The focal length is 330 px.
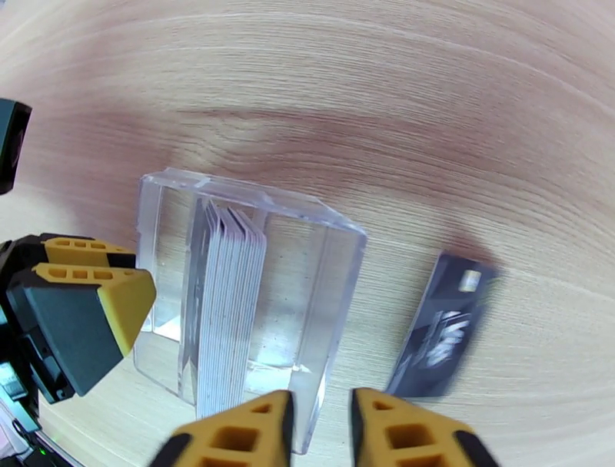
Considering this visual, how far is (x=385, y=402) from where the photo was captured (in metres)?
0.078

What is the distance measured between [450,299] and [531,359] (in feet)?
0.269

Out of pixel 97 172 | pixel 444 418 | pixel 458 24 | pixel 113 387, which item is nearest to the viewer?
pixel 444 418

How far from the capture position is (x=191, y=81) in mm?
160

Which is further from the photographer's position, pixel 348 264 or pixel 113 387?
pixel 113 387

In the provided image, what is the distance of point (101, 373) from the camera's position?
110 millimetres

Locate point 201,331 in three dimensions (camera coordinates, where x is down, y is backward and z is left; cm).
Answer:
(3.2, -10.7, 4.2)

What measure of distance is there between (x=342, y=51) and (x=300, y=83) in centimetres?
2.9

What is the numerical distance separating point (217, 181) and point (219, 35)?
0.295ft

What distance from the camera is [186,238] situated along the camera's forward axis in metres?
0.175

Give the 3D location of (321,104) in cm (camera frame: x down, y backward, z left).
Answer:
(-7.0, -15.6, -0.1)

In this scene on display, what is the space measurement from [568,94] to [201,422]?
9.43 inches

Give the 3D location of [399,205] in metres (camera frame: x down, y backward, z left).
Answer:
(-0.018, -0.161, -0.040)

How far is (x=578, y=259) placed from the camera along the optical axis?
152 millimetres

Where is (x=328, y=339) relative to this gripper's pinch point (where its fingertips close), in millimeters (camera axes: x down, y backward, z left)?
(6, -86, -3)

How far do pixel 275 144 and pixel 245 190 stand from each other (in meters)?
0.028

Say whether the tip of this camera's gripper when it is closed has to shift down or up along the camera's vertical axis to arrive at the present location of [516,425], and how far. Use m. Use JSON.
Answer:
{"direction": "down", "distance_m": 0.089}

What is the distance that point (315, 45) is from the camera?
151 mm

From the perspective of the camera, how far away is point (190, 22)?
154 millimetres

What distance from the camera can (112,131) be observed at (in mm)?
170

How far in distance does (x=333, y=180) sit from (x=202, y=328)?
0.096m

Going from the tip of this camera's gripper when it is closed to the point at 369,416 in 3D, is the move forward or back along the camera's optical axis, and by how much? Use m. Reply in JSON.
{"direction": "back", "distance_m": 0.018}

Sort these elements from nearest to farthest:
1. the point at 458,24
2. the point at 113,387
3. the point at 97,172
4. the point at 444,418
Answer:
the point at 444,418 < the point at 458,24 < the point at 97,172 < the point at 113,387

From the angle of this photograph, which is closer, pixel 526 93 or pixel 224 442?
pixel 224 442

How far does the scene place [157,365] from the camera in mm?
193

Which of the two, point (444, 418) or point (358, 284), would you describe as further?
point (358, 284)

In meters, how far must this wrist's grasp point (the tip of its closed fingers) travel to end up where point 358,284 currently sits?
0.085
